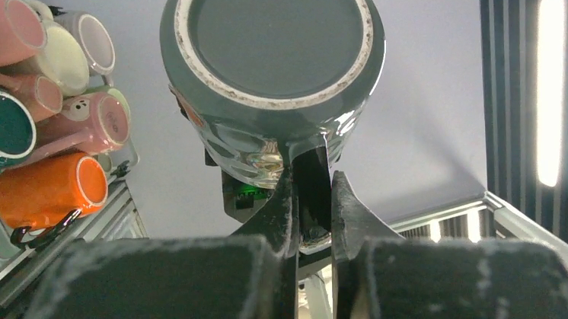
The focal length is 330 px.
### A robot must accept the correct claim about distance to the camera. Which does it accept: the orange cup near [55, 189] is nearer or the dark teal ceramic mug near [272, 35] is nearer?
the dark teal ceramic mug is nearer

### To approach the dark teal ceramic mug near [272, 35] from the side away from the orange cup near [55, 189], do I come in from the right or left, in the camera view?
right

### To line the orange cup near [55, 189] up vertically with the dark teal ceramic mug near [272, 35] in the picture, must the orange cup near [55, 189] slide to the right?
yes

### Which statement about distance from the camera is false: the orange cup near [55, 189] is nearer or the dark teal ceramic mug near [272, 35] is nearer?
the orange cup is nearer

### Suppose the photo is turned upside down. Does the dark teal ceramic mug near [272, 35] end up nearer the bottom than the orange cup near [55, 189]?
yes

